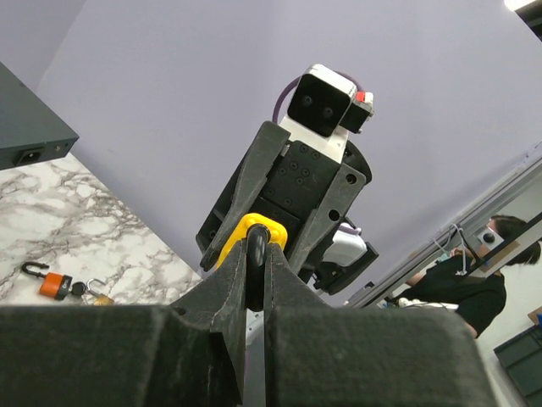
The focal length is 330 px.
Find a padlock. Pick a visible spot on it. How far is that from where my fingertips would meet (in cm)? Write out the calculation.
Where the fingertips would meet: at (259, 249), depth: about 14.9 cm
Padlock: at (55, 287), depth: about 59.3 cm
Ahead = object depth - fingertip depth = 59.3 - 14.9 = 44.4 cm
Right of the fingertips: about -38.7 cm
Down from the fingertips: about 12.6 cm
Distance = sqrt(ahead^2 + right^2 + down^2) = sqrt(44.4^2 + (-38.7)^2 + 12.6^2) = 60.2 cm
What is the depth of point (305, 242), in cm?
20.0
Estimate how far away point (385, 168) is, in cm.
79.4
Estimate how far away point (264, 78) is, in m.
0.79
